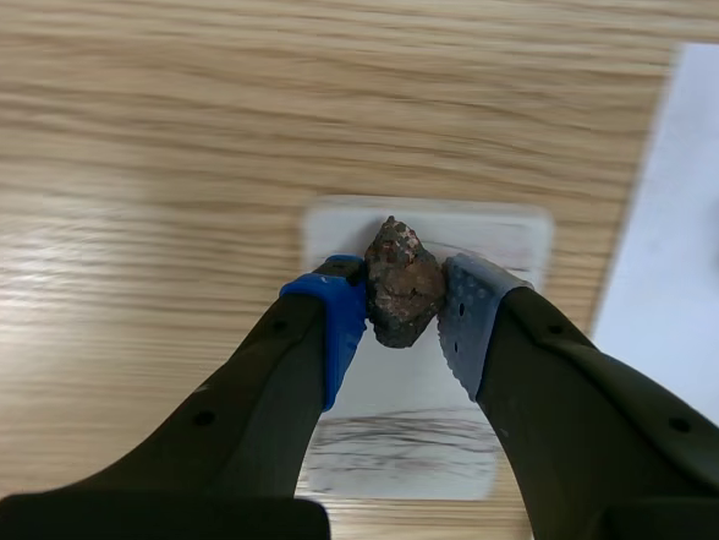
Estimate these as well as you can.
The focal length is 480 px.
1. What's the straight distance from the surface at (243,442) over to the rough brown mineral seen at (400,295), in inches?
2.8 inches
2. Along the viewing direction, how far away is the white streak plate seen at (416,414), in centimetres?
14.5 centimetres
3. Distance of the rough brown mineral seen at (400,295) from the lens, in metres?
0.137 metres
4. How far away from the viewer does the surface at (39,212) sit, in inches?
5.0 inches
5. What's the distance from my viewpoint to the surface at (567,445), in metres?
0.092 metres
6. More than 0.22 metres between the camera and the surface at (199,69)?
no
